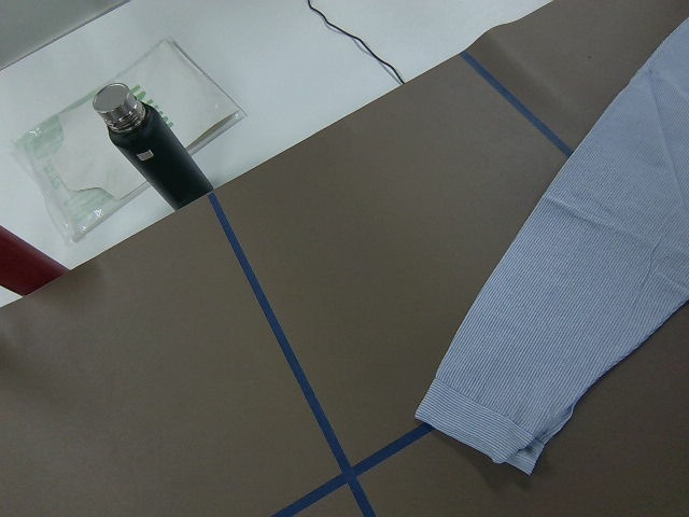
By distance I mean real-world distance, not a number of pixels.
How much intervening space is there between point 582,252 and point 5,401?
67.8cm

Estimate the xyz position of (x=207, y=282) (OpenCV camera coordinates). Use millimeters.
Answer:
(-167, 26, 606)

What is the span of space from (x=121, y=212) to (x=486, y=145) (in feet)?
1.84

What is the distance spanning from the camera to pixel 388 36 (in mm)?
893

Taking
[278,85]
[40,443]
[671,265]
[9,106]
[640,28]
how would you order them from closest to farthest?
[671,265]
[40,443]
[640,28]
[278,85]
[9,106]

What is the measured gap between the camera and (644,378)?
46.9cm

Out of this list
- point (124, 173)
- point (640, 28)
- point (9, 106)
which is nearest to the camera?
point (640, 28)

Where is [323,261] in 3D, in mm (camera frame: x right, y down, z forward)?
(-25, 0, 590)

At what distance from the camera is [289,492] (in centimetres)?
48.4

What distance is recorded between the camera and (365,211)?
0.61 m

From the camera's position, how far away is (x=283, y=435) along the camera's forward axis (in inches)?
20.03

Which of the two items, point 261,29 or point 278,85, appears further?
point 261,29

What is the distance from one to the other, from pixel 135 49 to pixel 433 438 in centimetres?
90.8

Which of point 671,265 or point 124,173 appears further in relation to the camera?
point 124,173

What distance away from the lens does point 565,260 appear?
0.54 meters

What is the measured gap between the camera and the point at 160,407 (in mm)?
547

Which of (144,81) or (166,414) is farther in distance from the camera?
(144,81)

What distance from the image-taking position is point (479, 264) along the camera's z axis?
552mm

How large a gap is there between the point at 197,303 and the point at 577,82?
1.804 feet

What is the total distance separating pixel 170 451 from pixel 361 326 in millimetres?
238

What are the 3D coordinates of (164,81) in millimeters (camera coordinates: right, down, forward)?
(-331, -330, 917)

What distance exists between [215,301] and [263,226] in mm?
109

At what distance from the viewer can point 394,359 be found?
52.2 centimetres
